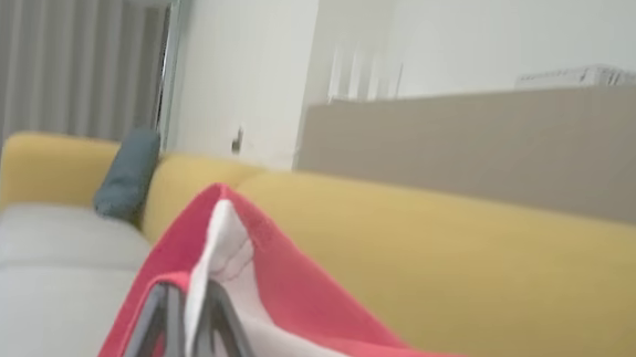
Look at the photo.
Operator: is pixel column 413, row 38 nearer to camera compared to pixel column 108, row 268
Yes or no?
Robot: No
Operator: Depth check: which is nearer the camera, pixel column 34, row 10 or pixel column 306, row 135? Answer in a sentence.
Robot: Of pixel column 306, row 135 and pixel column 34, row 10, the one nearer the lens is pixel column 306, row 135.
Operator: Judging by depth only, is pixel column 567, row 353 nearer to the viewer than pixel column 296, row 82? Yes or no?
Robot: Yes
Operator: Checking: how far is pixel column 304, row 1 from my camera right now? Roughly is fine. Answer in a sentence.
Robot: The distance from the camera to pixel column 304, row 1 is 1.9 m.
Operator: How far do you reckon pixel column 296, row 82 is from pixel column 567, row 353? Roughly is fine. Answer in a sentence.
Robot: A string stretched from pixel column 296, row 82 to pixel column 567, row 353 would measure 1.4 m.
